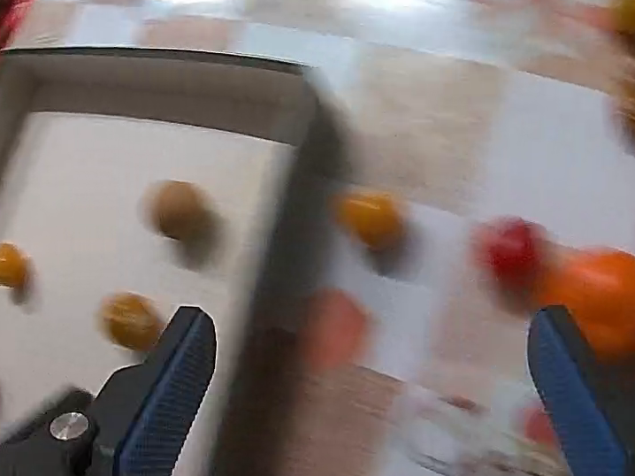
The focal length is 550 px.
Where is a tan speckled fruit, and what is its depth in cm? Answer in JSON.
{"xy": [179, 205], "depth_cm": 20.4}
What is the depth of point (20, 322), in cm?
22.9
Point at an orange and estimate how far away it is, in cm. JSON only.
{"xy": [606, 289], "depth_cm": 14.7}
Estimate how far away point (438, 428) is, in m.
0.175
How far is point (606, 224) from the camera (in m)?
0.182
